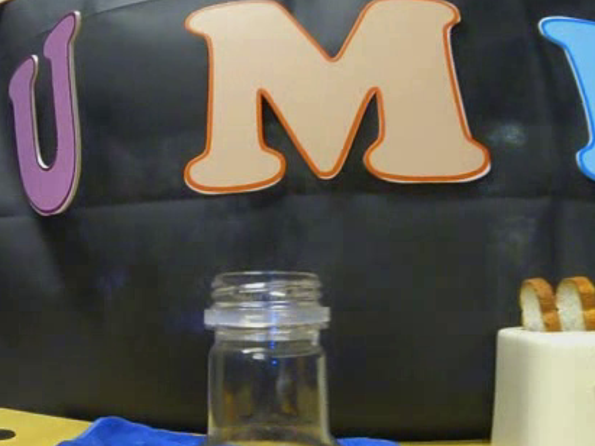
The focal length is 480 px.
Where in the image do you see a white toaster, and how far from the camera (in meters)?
(584, 416), 0.278 meters

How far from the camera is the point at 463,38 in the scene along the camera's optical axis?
0.592 m

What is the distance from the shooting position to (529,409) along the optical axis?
31.7cm

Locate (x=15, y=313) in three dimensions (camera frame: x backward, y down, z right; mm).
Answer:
(-656, 148, -473)

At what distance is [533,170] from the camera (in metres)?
0.542

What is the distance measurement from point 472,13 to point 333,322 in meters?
0.552

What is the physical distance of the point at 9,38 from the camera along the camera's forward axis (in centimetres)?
76.5

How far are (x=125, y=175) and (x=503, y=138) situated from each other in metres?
0.513

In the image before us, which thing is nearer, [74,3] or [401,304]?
[401,304]

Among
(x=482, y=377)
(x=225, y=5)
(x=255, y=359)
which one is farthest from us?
(x=225, y=5)

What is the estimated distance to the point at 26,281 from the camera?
25.95 inches

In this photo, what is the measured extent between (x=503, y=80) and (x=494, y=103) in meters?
0.047

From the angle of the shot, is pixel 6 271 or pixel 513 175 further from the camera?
pixel 6 271

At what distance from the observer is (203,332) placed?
1.922 ft

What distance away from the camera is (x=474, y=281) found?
53.4 centimetres

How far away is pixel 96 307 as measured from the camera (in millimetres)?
622

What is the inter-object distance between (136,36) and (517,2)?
0.598 m

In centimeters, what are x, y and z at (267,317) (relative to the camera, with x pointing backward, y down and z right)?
(-14.2, 3.4, -1.0)
